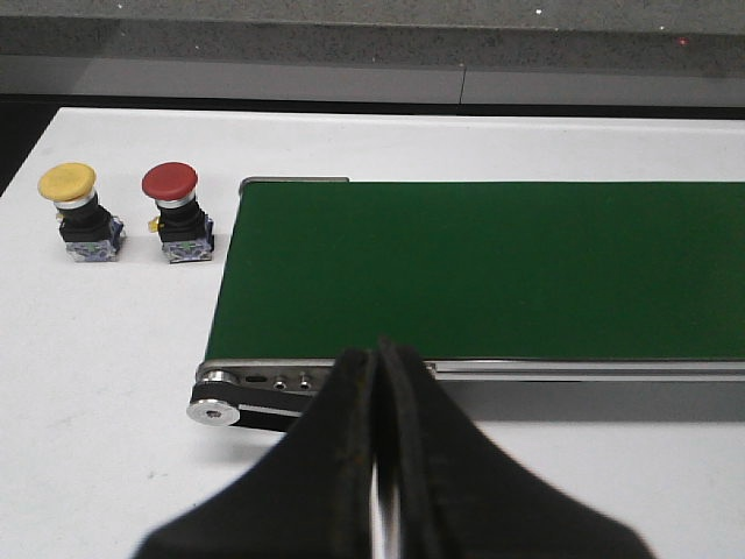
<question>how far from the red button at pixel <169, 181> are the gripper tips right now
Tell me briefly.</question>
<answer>0.339 m.</answer>
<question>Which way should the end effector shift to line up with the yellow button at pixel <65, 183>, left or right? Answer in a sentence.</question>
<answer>I'm going with left.</answer>
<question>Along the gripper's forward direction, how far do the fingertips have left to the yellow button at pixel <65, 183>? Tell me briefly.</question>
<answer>About 0.304 m.</answer>
